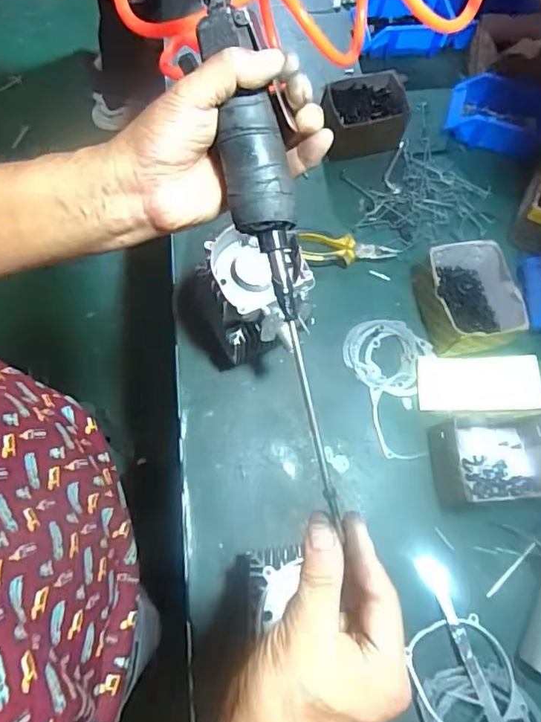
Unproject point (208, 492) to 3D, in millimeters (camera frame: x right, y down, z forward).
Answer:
(-82, 165, 783)

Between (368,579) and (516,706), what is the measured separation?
0.51 meters

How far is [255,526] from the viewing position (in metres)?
0.77

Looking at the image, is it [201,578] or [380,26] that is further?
[380,26]

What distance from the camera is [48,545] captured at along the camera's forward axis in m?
0.32

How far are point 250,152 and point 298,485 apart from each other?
553mm

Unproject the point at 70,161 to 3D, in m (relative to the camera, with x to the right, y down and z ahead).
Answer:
(-0.123, -0.125, 0.321)

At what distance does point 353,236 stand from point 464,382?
28.8 cm

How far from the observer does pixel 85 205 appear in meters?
0.33

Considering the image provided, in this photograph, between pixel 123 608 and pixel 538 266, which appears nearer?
pixel 123 608

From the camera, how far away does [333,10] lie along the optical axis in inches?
41.33

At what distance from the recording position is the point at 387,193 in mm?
915

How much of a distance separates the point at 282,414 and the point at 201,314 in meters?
0.19

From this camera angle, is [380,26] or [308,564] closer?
[308,564]

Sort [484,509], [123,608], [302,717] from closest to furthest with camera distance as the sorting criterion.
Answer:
1. [302,717]
2. [123,608]
3. [484,509]

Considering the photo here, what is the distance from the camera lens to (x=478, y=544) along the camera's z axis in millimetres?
779

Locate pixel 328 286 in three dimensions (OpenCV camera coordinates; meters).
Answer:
(0.094, -0.129, 0.865)

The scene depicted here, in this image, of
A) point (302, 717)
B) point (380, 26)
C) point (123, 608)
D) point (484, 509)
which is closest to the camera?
point (302, 717)

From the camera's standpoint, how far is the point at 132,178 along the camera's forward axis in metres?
0.32

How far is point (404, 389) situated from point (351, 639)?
0.52 m

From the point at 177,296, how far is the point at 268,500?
1.040 feet

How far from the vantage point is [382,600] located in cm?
34.1

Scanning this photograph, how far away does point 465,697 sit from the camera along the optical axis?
0.71 metres
